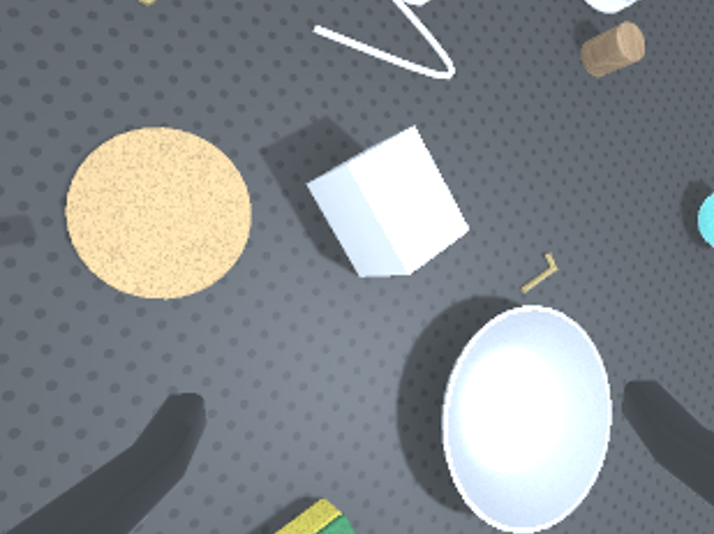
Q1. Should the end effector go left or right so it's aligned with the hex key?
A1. Right.

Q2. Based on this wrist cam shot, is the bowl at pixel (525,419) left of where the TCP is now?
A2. No.

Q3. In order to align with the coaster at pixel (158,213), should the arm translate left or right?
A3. Left.

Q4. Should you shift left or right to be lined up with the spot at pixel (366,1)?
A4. Left.

